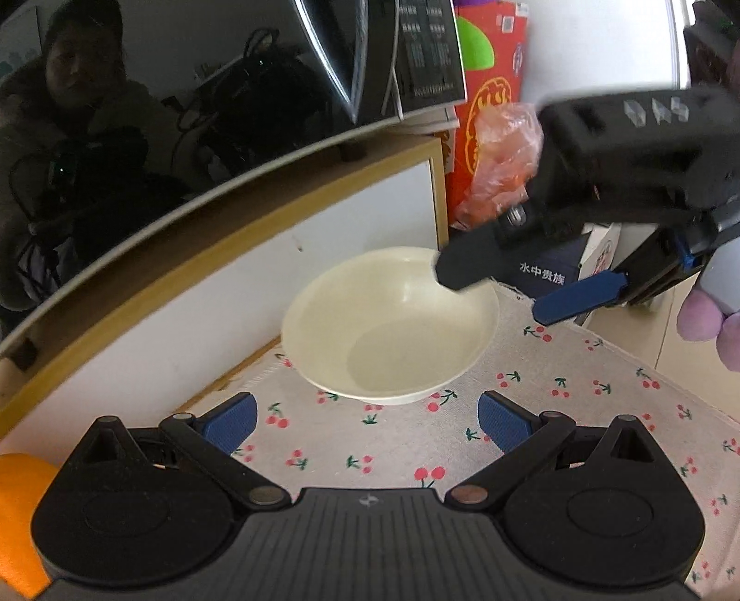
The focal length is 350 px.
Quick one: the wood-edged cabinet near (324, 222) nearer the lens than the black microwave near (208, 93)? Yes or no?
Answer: No.
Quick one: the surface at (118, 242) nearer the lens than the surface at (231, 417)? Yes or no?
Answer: No.
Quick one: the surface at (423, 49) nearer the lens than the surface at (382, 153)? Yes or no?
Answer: Yes.
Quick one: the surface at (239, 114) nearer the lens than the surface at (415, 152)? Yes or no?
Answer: Yes.
